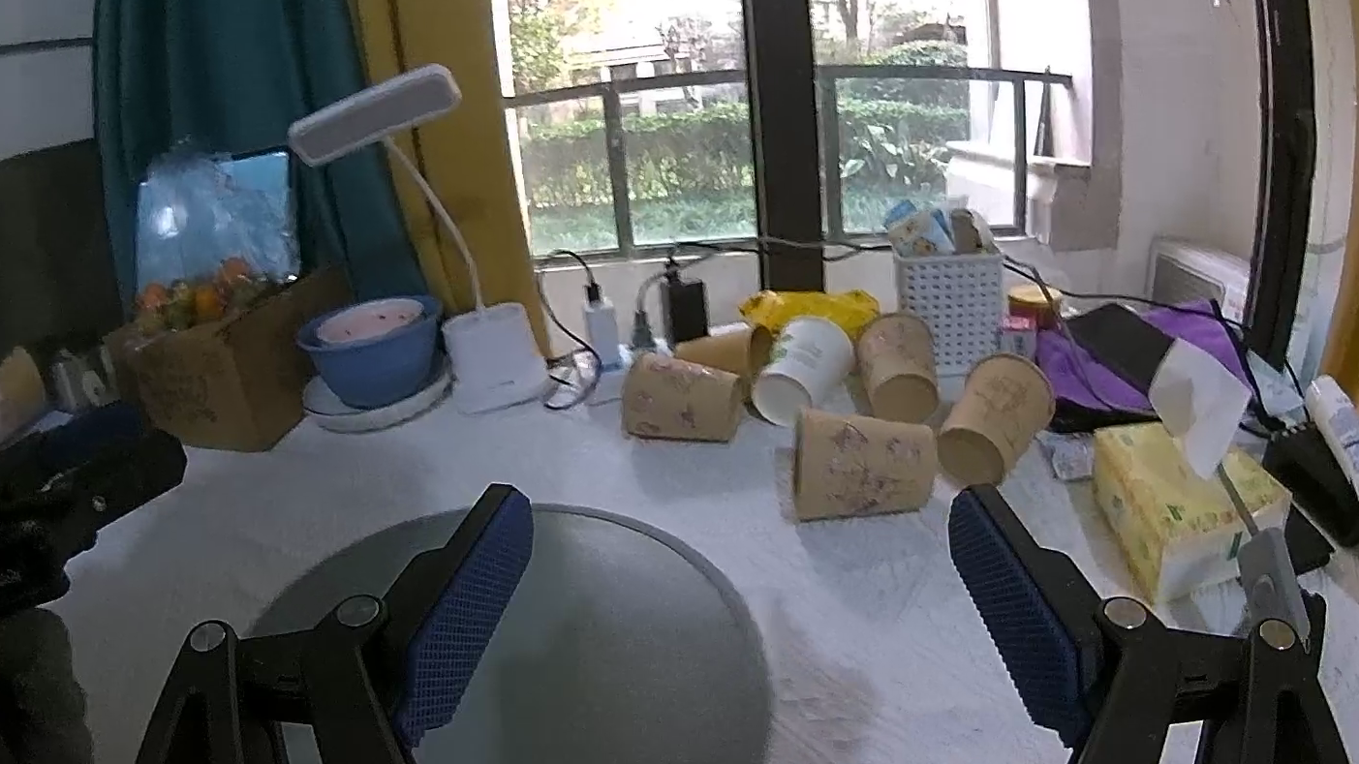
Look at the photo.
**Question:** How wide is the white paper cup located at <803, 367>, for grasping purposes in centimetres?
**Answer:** 5.9

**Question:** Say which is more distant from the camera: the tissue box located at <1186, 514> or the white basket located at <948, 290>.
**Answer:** white basket

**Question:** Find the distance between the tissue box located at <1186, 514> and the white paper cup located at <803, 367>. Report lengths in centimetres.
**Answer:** 30.6

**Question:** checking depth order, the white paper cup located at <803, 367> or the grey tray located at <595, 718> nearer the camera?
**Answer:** grey tray

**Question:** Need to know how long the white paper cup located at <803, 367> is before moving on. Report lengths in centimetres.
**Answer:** 10.1

